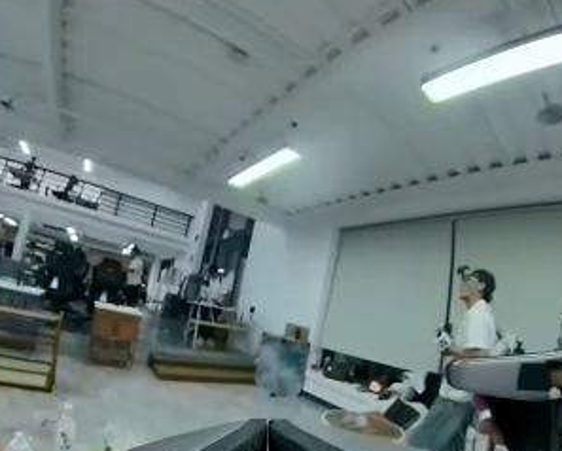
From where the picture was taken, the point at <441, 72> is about 1433 millimeters away.
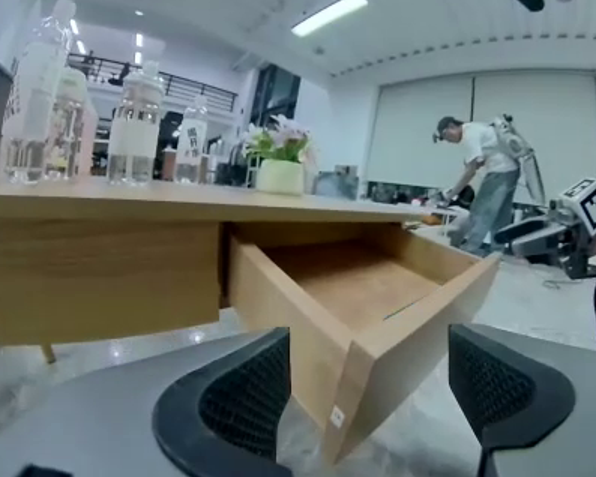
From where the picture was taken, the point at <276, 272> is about 187 millimeters away.
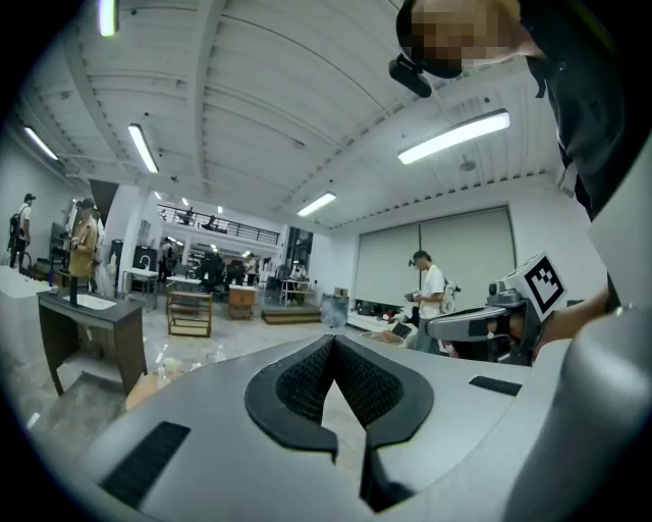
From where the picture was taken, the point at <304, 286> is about 5122 millimeters away.
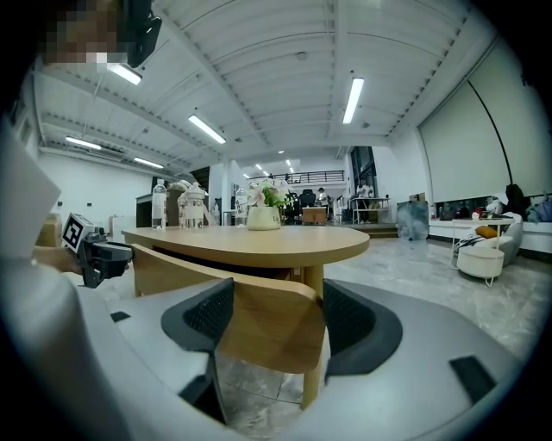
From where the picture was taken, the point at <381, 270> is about 970 millimeters away.
